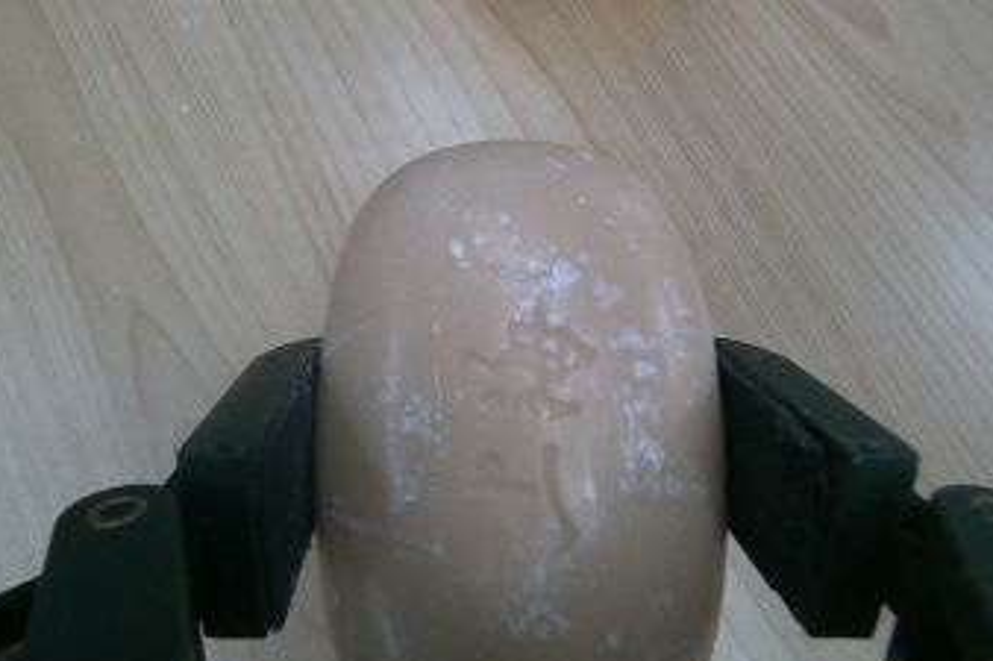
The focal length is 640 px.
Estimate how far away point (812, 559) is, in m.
0.069
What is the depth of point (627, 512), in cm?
6.8
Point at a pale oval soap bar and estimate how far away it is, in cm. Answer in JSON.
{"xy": [521, 436], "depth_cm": 6.8}
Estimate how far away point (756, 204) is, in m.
0.172
